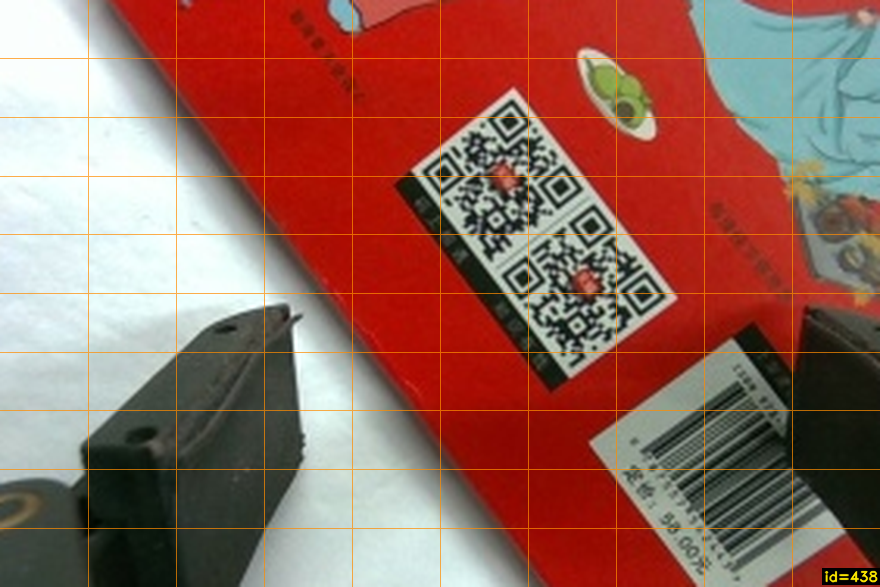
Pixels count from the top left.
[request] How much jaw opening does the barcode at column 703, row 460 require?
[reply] Close to 1.7 centimetres.
